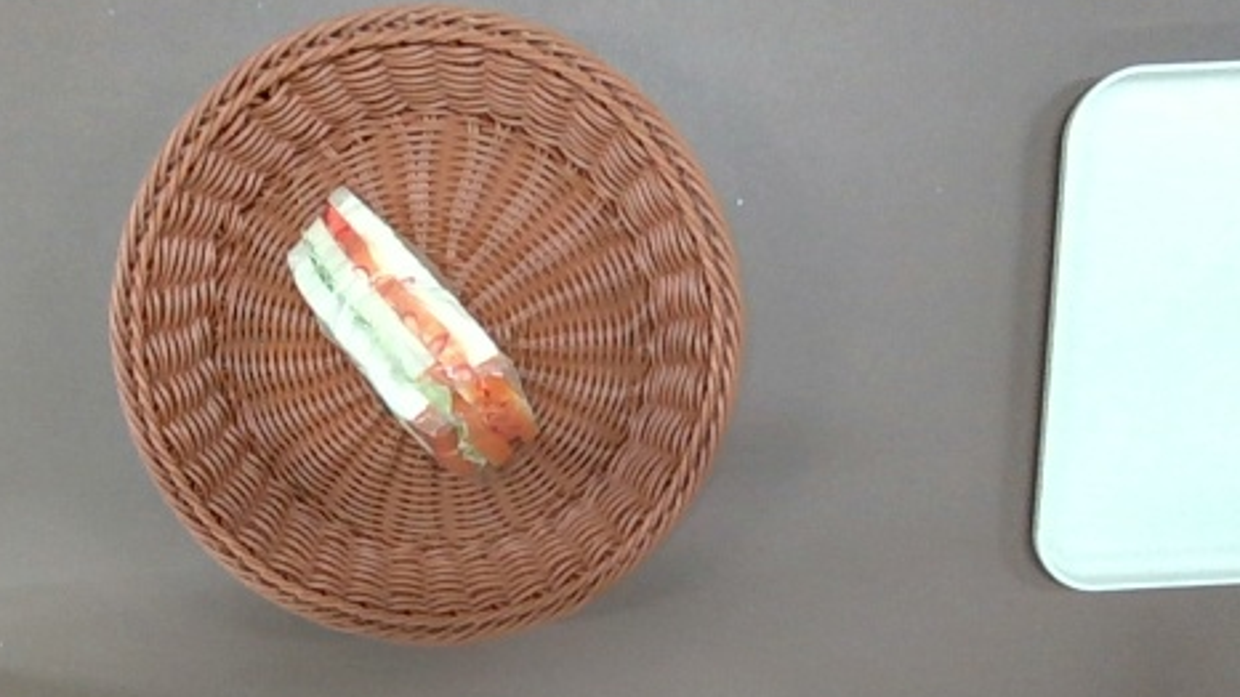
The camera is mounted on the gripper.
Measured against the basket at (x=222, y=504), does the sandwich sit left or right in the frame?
right
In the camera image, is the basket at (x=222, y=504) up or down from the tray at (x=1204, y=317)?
down
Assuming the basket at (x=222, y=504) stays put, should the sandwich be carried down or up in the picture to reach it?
down
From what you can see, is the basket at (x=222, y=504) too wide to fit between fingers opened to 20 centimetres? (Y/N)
Y
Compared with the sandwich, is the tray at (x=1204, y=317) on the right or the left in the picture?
right
